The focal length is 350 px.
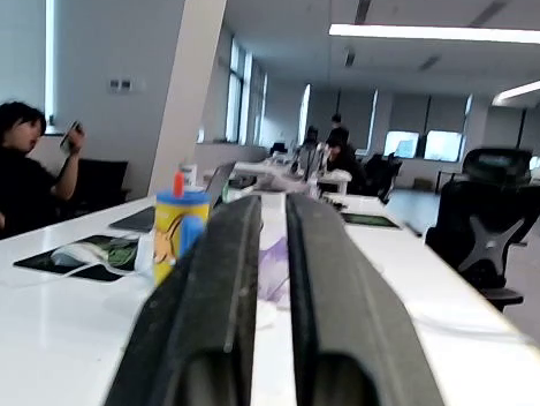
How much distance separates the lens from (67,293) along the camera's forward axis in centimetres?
62.1

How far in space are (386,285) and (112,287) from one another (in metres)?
0.693

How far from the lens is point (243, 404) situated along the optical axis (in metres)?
0.063

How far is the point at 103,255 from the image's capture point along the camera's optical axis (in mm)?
773

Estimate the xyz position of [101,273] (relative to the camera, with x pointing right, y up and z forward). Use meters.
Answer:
(-0.346, -0.146, 0.716)

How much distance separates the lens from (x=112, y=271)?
0.735 metres

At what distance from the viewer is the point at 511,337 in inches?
23.92

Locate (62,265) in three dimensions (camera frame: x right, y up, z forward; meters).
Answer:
(-0.439, -0.133, 0.734)

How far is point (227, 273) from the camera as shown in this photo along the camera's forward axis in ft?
0.209

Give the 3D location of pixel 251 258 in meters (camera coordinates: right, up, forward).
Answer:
(-0.004, -0.011, 0.071)

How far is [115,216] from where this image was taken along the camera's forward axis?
1173 millimetres

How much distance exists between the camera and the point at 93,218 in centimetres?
113.6

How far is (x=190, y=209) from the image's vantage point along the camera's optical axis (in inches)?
20.61
